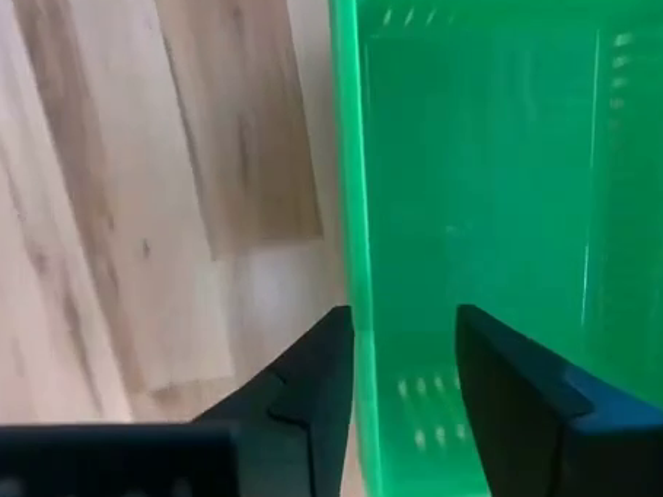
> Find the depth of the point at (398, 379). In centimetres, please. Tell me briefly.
The range from the camera to the point at (398, 379) is 18.0 centimetres.
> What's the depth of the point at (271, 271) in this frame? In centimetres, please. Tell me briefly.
Looking through the camera, the point at (271, 271) is about 18.8 centimetres away.
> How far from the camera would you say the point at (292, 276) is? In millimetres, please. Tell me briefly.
The distance from the camera to the point at (292, 276) is 189 millimetres.
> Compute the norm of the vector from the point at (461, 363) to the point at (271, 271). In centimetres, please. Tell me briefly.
distance from the point at (461, 363) to the point at (271, 271) is roughly 10.4 centimetres
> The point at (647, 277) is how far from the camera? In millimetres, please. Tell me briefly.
The z-distance from the camera to the point at (647, 277) is 169 millimetres.
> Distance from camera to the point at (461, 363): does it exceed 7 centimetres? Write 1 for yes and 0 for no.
1
